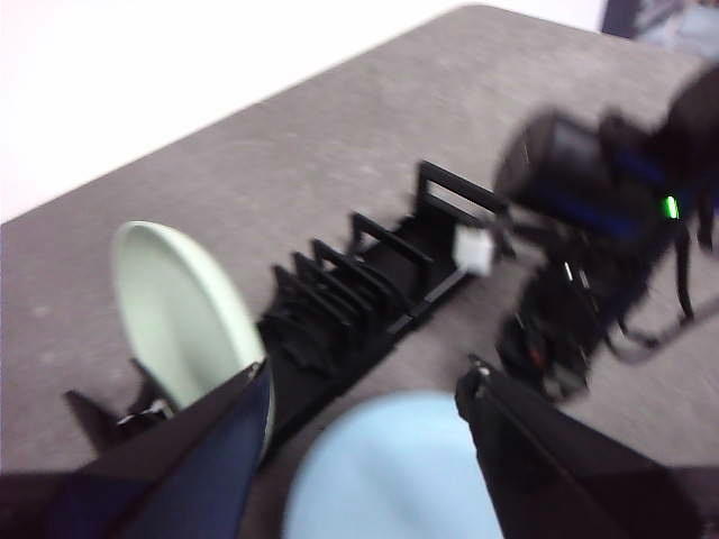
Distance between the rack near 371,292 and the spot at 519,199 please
~174 millimetres
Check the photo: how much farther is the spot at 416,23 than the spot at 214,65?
~228 millimetres
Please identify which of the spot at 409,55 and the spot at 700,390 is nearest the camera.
the spot at 700,390
